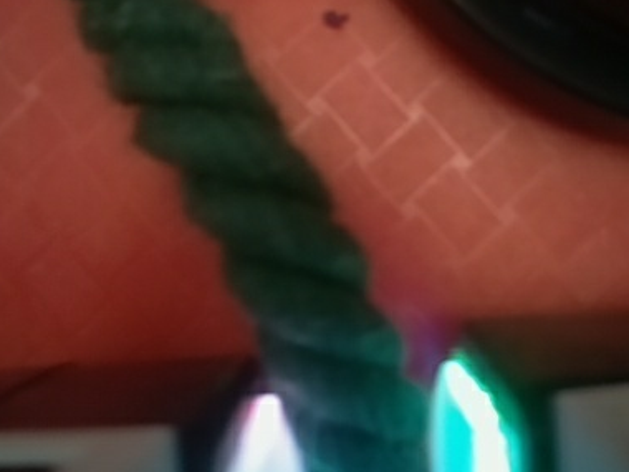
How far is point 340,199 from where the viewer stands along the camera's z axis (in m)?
0.065

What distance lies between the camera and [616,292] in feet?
0.209

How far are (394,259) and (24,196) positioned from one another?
45 mm

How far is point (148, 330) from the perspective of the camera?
67mm

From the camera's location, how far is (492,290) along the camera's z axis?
0.064 m

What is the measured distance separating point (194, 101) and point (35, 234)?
25mm

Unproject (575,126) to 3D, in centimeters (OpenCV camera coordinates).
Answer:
(3.2, -1.3, 6.3)

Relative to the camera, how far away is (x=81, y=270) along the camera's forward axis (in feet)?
0.219

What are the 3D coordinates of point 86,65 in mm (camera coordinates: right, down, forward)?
(-27, -20, 66)

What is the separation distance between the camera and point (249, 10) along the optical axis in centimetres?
6.5

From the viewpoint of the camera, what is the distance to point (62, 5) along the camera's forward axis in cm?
6.6

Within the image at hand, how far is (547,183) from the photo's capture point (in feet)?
0.209

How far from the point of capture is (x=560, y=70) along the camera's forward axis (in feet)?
0.171

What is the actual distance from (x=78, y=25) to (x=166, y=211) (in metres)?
0.025

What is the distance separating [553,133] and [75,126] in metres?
0.058

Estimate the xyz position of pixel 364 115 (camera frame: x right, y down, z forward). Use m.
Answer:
(0.006, -0.014, 0.064)

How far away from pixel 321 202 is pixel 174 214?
0.018 metres

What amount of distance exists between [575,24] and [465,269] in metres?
0.030
